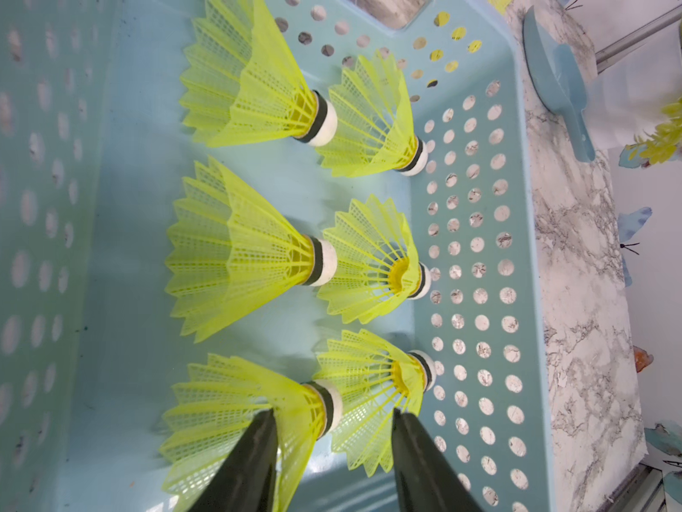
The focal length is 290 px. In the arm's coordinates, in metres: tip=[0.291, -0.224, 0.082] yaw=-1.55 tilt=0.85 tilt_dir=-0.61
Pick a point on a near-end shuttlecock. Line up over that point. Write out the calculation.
Near-end shuttlecock: pixel (381, 276)
Where the gripper would land: (290, 400)
Error right in the picture ≈ 0.056 m
Error up in the picture ≈ 0.054 m
Picture right, in the arm's axes = (cos(yaw), sin(yaw)) = (cos(-1.55), sin(-1.55)) = (0.021, -1.000)
Picture up, in the arm's axes = (-sin(yaw), cos(yaw)) = (1.000, 0.021)
Move = error right × picture right + error up × picture up = 0.056 × (0.021, -1.000) + 0.054 × (1.000, 0.021) = (0.055, -0.055) m
New position = tip + move = (0.291, -0.224) + (0.055, -0.055) = (0.346, -0.279) m
Length of the move = √(0.055² + (-0.055)²) = 0.078 m
Lined up already (within 0.02 m)? 0.078 ≥ 0.02, so no
